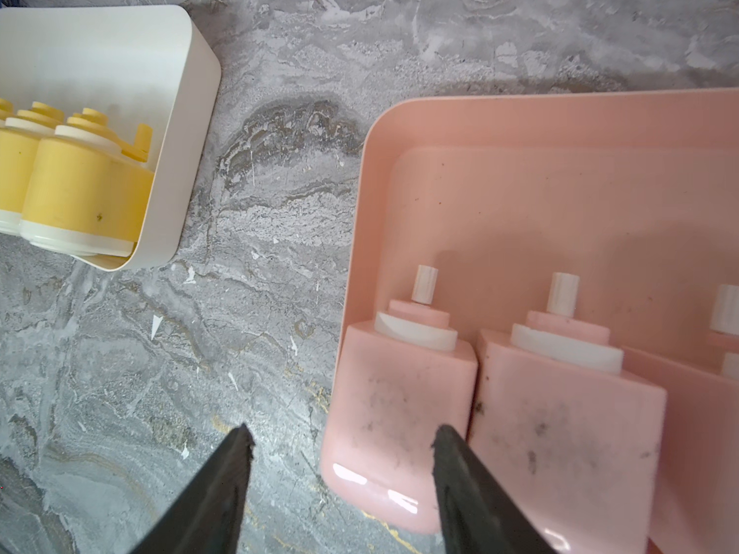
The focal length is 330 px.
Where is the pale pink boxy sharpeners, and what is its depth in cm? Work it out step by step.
Pixel: (396, 402)
Edges: (334, 379), (469, 410)
Size in pixels = √((469 − 334)² + (410 − 379)²) = 139 px
Physical size ≈ 5.2 cm
Depth = focal length × physical size / size in pixels = 330 × 5.2 / 139 = 12.3 cm
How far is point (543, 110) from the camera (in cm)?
16.1
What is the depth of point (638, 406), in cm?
10.2
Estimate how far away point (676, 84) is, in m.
0.173
